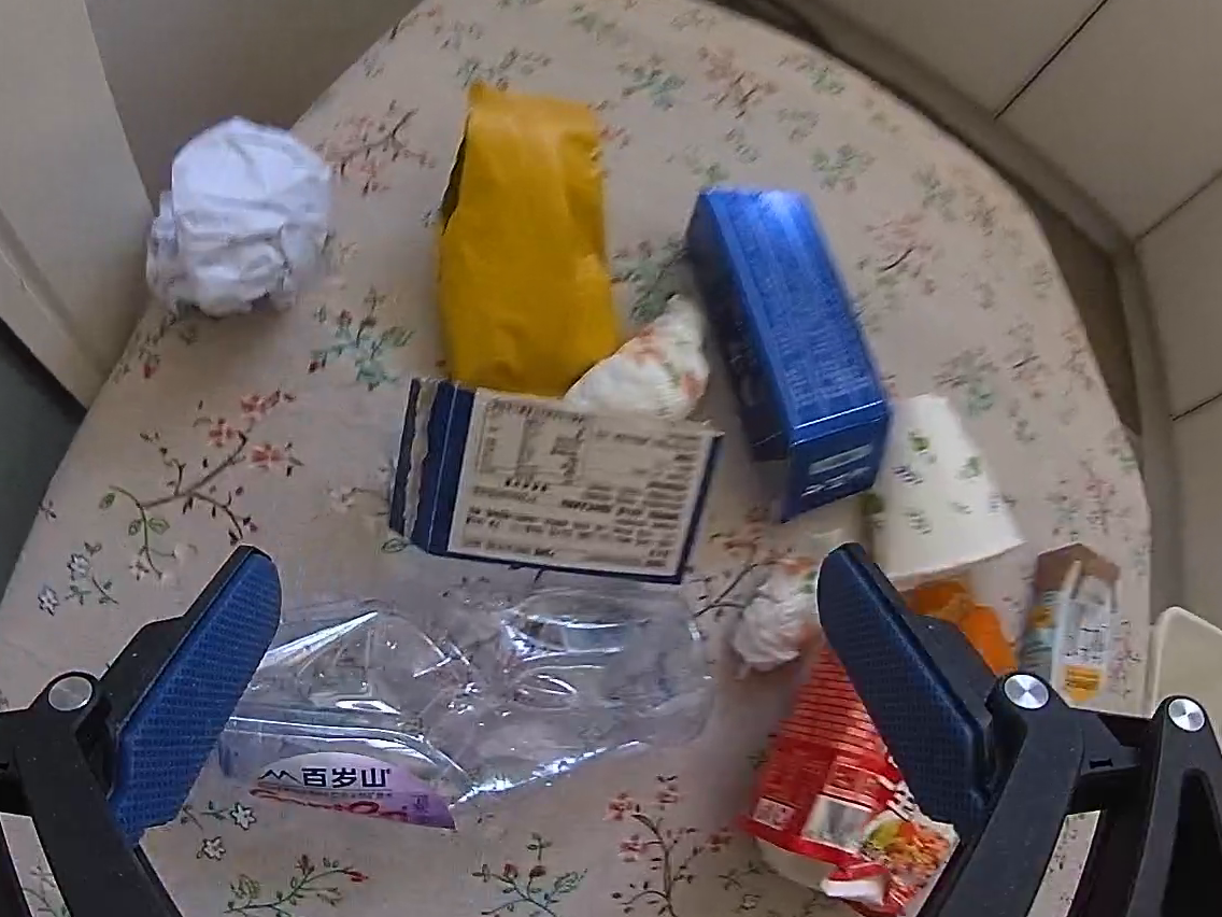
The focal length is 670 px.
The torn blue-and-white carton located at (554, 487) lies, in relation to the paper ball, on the right side of it in the image.
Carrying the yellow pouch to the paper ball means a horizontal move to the left in the frame.
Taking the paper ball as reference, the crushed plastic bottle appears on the right side in the photo.
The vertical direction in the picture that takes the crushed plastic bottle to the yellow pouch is up.
